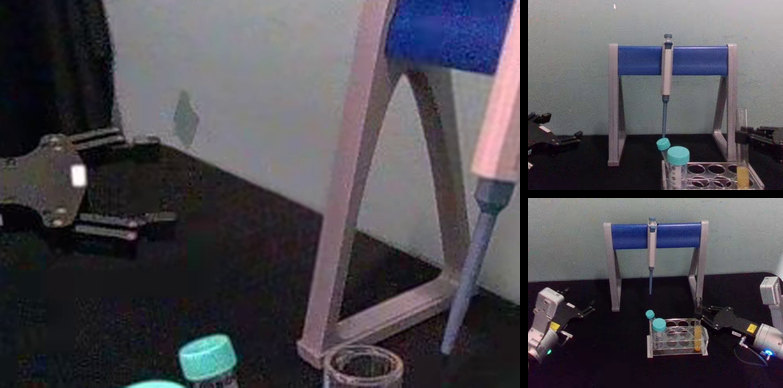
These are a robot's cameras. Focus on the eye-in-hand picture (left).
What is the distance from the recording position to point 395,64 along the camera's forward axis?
0.43 m

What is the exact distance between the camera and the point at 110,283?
0.62m

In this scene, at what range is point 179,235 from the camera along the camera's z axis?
0.70 m

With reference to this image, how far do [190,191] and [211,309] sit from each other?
0.897 ft

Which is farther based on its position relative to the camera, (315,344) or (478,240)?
(315,344)

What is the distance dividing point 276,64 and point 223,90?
0.392 feet

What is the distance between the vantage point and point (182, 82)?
92.1cm

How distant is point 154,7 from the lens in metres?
0.93

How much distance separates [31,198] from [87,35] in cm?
67.1

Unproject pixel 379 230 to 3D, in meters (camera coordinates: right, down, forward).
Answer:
(0.115, 0.035, 0.660)

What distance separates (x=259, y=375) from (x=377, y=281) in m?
0.16

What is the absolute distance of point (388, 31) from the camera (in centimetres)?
42.1

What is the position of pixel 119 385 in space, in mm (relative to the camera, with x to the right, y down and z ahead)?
(-96, 132, 476)

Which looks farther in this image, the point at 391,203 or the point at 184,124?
the point at 184,124

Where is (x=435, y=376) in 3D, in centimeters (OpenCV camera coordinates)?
(11.9, 12.4, 45.3)

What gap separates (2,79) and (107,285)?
567 mm

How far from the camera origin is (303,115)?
0.72 metres

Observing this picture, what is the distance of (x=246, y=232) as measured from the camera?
69.7 centimetres

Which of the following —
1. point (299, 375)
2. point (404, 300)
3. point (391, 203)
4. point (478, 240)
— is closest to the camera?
point (478, 240)

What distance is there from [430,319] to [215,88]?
1.454 feet

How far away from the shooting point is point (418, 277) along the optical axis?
58.5cm

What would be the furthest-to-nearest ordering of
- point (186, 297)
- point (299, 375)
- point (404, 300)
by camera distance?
point (186, 297), point (404, 300), point (299, 375)

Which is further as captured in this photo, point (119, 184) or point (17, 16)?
point (17, 16)
